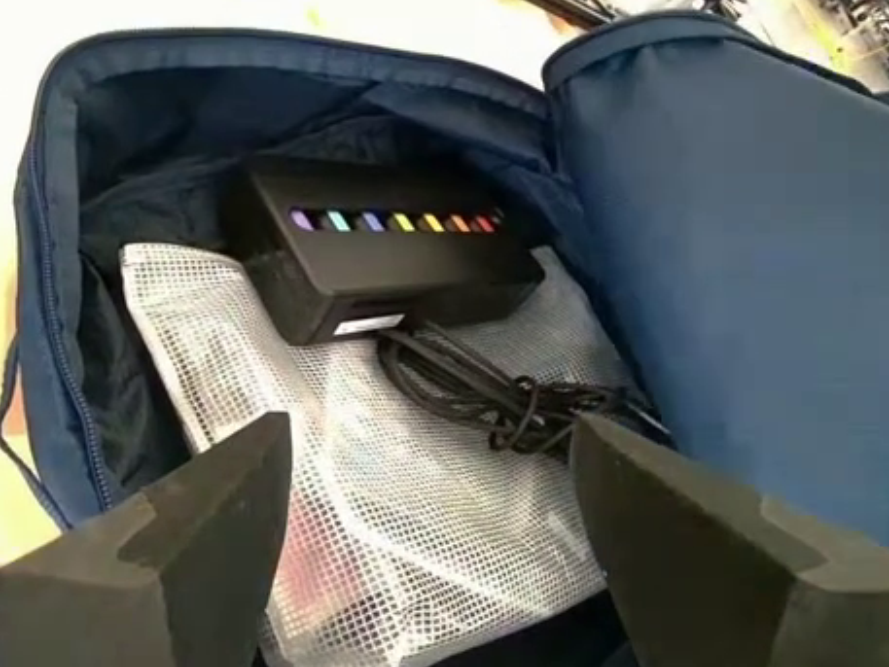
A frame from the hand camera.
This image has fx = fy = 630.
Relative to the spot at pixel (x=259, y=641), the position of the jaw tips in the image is higher.
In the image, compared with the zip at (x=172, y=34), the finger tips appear lower.
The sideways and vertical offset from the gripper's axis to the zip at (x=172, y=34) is 10 cm to the left and 8 cm up.
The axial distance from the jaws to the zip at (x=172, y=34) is 19 cm.
